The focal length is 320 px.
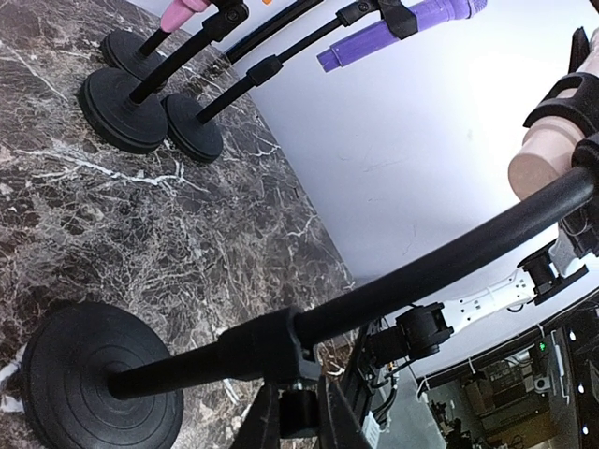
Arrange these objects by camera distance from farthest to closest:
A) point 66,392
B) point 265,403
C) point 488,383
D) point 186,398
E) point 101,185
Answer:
point 488,383 → point 101,185 → point 186,398 → point 66,392 → point 265,403

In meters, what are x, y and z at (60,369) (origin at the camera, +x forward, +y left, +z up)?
(0.123, 0.119, -0.074)

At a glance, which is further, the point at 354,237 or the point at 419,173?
the point at 354,237

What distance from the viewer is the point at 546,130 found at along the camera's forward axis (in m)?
0.088

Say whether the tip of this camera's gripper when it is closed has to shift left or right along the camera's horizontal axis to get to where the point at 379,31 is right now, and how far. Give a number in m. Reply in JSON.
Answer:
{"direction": "right", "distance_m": 0.098}

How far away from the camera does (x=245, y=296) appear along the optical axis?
33.8 centimetres

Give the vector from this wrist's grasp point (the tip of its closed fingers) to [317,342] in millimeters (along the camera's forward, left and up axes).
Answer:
(4, -6, 17)

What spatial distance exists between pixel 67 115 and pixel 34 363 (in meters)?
0.215

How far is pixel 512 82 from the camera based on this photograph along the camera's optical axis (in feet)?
1.871

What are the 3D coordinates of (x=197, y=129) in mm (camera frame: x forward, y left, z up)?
(380, 119, 121)

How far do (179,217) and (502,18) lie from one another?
824 millimetres

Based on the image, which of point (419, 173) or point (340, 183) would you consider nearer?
point (419, 173)

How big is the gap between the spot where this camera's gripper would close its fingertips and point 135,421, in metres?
0.119

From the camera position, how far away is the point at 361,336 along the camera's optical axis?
55.5 centimetres

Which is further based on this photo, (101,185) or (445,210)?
(445,210)

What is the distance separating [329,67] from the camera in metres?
0.345

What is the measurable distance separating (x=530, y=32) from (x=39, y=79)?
0.925 metres

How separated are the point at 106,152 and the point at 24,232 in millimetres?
120

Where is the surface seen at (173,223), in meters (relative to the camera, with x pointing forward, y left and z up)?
(0.296, 0.114, 0.002)

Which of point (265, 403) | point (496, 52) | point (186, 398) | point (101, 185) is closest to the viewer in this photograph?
point (265, 403)

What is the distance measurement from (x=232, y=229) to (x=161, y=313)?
0.544 ft

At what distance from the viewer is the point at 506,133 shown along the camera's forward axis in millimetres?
600

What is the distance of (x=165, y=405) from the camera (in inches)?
6.56

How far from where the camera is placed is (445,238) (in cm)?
68.9

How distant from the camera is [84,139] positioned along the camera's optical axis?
237 mm

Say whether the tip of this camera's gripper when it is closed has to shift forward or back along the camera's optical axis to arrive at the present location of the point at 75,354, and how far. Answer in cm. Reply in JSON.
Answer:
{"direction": "forward", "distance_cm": 4.3}

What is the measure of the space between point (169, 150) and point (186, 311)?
0.624 feet
